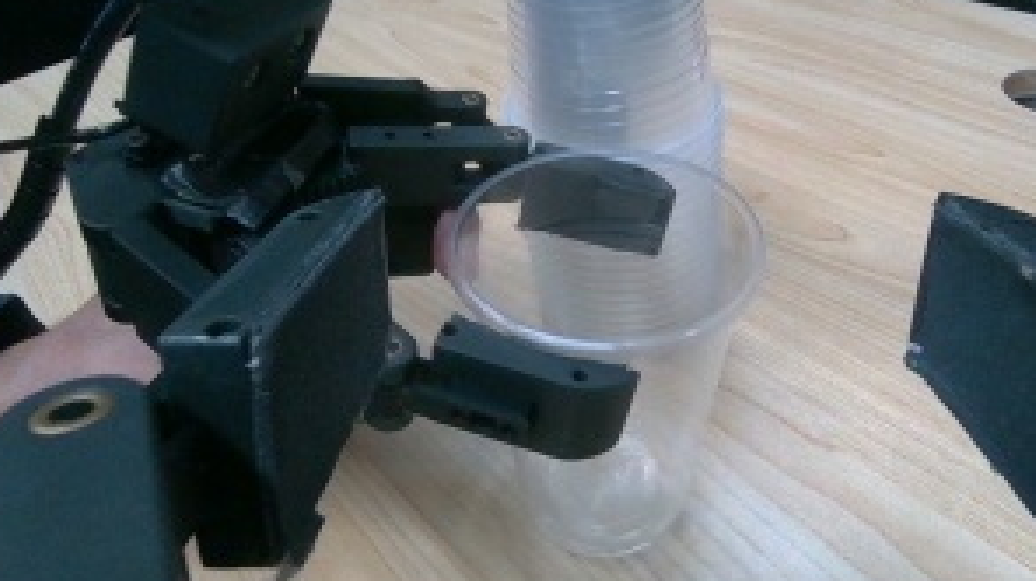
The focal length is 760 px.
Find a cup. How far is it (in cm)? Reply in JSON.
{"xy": [607, 243], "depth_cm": 20.3}
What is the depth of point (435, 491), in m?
0.24
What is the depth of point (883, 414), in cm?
24.6
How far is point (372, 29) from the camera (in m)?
0.53
